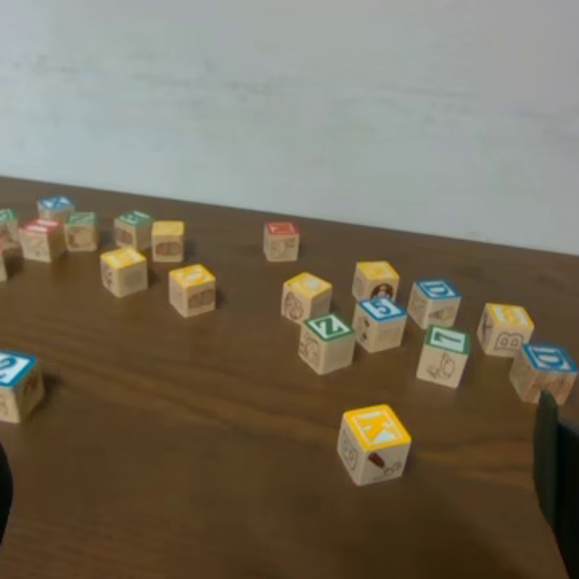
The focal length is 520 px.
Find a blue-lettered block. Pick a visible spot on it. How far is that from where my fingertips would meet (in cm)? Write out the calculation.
Where the fingertips would meet: pixel (260, 478), depth ~ 9.5 cm
Blue-lettered block: pixel (7, 386), depth ~ 30.8 cm
Ahead = object depth - fingertip depth = 30.8 - 9.5 = 21.3 cm
Right of the fingertips ~ -15.1 cm
Down from the fingertips ~ 2.4 cm
Distance = sqrt(ahead**2 + right**2 + down**2) = sqrt(21.3**2 + (-15.1)**2 + 2.4**2) = 26.2 cm
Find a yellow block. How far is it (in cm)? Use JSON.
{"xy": [380, 431], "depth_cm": 29.6}
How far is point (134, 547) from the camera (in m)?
0.26
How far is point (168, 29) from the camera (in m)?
0.56
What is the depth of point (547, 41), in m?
0.49
